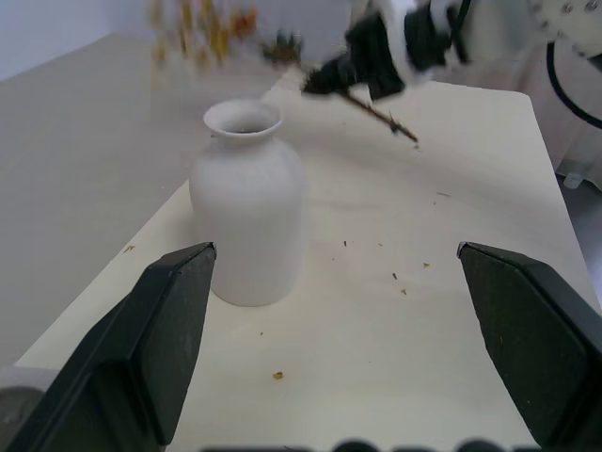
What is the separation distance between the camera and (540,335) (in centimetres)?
7.0

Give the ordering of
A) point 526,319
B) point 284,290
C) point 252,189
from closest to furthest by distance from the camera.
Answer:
point 526,319, point 252,189, point 284,290

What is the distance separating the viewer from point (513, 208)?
1.272 feet

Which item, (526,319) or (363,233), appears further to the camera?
(363,233)

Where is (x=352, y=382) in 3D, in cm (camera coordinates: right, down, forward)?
(3.5, 10.4, 24.8)

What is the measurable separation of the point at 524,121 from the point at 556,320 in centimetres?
58.2

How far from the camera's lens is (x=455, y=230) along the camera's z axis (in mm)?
361

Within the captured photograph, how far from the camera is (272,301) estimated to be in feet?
0.962

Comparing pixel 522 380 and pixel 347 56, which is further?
pixel 347 56

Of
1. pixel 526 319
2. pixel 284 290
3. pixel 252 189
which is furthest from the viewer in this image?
pixel 284 290

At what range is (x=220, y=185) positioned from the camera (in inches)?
8.87

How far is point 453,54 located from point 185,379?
1.009ft

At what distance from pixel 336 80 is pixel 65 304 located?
30.1 centimetres

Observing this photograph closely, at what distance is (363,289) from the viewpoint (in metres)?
0.305

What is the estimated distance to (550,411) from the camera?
2.63 inches

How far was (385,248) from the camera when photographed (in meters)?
0.340

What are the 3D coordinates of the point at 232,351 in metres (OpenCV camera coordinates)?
(-0.048, 0.089, 0.264)

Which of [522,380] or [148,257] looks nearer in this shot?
[522,380]

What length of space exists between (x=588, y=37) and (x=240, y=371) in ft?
1.041

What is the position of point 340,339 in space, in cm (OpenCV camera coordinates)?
(2.9, 8.2, 27.2)

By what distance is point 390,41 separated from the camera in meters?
0.296

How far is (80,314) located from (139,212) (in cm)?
12.3

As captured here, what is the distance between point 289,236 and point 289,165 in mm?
52
